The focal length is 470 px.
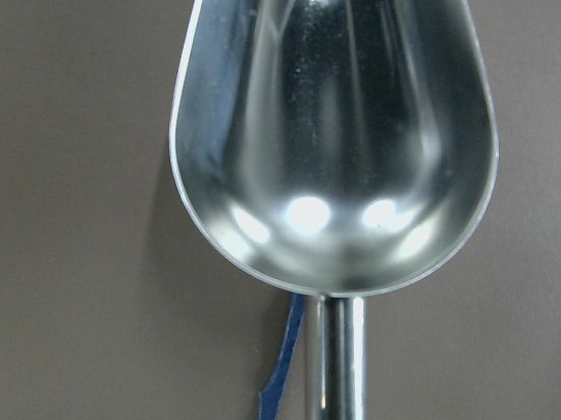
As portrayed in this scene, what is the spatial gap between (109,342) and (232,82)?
0.427ft

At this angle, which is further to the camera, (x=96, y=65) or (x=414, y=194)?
(x=96, y=65)

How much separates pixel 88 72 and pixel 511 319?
21.5cm

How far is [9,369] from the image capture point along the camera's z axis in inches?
8.13

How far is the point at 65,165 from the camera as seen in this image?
0.668ft

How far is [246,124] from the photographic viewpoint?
0.449 ft

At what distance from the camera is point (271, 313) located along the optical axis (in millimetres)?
208

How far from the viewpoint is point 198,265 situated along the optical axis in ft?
0.68

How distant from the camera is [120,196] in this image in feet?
0.67

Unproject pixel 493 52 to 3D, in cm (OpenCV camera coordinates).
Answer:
(9.4, -7.0, 20.5)

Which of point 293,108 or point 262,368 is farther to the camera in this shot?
point 262,368

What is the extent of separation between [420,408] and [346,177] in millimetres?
131

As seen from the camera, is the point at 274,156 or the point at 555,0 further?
the point at 555,0

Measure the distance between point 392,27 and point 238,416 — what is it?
0.556ft

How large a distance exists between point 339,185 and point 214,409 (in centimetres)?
12.9

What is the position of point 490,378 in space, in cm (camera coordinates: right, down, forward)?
(9.4, 7.6, 21.1)

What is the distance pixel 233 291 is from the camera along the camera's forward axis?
20.7cm

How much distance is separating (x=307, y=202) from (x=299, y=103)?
3.0 cm

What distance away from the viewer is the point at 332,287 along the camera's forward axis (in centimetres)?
11.9

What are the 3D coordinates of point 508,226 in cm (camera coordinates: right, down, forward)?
(10.2, 0.8, 20.8)

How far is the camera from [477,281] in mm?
209
